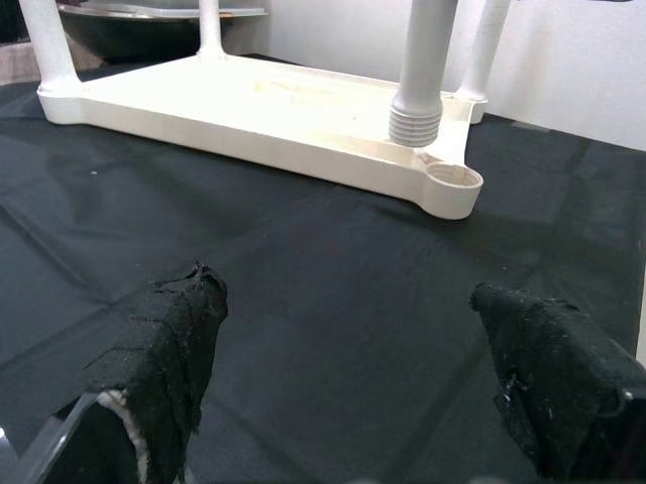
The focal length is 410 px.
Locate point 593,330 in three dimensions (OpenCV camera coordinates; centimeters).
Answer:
(4.7, 1.6, 7.2)

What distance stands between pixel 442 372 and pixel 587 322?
6.13 inches

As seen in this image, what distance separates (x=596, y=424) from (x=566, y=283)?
0.878 feet

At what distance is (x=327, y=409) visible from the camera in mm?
196

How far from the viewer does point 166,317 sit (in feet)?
0.242

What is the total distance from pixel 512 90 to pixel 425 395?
2.035 feet

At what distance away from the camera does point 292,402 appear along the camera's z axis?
0.649 ft

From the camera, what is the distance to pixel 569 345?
2.76 inches

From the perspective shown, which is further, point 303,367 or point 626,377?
point 303,367

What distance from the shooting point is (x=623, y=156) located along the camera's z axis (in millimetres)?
555

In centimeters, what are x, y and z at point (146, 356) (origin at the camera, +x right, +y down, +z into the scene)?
(-2.9, 1.8, 6.4)

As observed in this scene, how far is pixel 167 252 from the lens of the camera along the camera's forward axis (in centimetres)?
29.2

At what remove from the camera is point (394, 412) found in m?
0.197

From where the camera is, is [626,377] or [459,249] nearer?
[626,377]

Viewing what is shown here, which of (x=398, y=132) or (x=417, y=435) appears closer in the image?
(x=417, y=435)

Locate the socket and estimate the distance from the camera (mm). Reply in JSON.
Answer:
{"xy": [452, 177], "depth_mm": 378}

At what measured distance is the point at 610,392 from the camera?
60mm

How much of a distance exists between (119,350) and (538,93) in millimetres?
740
